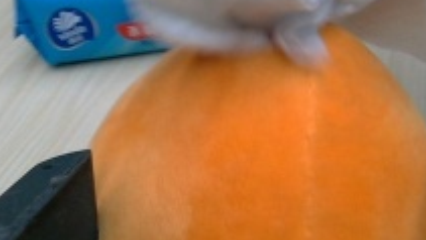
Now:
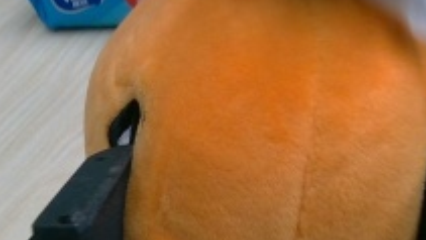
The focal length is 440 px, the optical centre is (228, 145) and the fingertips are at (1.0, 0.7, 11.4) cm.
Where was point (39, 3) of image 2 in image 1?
[38, 43]
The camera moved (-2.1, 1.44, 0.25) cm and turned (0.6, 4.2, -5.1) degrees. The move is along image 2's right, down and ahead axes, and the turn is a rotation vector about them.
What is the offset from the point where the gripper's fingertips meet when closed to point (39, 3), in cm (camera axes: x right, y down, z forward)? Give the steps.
Match in image 1: (38, 43)
Lens distortion: small
Corrected for the turn = (38, 43) rotated by (-0.6, -4.2, 5.1) degrees = (9, 26)
Shift in x = 9 - 39 = -30 px
Pixels from centre = 9 - 228 = -219 px
Depth = (focal length * move right - pixels from centre * move ahead) / shift = (440 * (-2.1) - (-219) * 0.25) / (-30) = (-924 - (-54.75)) / (-30) = -869.25 / (-30) = 29.0 cm
Right of the camera ≈ -12.6 cm
Down from the camera ≈ -9.5 cm
From the fingertips = (right, down, depth) - fingertips = (-12.6, -9.5, 29.0) - (1.0, 0.7, 11.4) = (-13.6, -10.2, 17.6) cm
Would closing now pinch that exact spot? no
